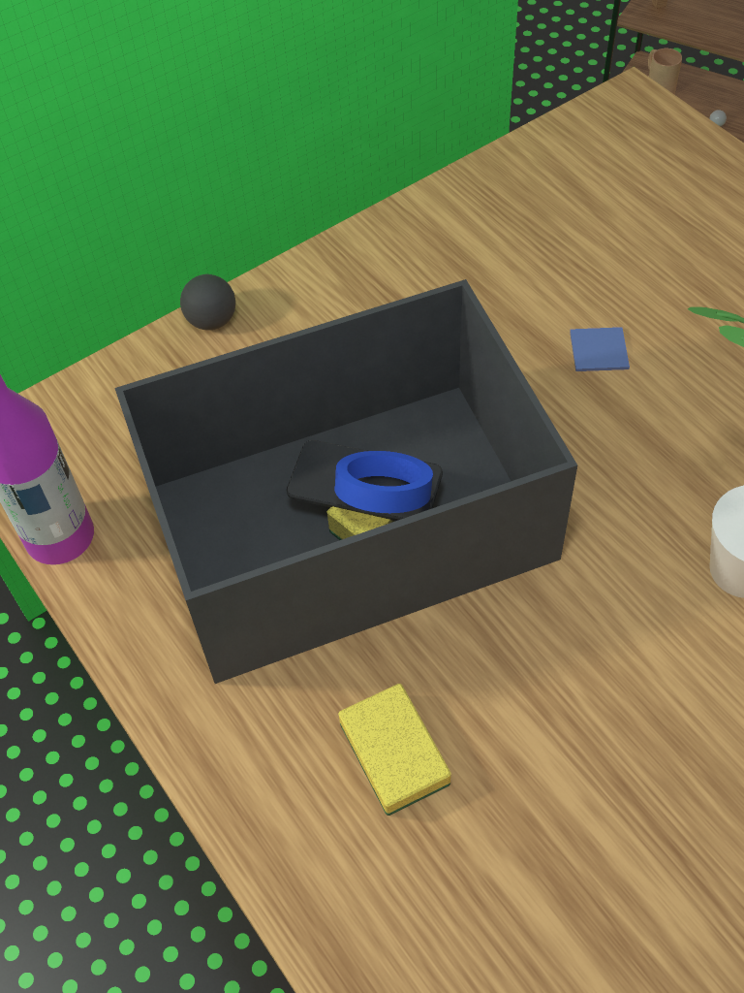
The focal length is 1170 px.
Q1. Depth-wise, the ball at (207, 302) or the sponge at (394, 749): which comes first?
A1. the sponge

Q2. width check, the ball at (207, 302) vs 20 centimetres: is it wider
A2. no

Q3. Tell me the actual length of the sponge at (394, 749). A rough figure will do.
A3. ~11 centimetres

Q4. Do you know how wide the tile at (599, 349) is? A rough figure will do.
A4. ~6 centimetres

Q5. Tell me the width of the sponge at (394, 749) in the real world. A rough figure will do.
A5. ~7 centimetres

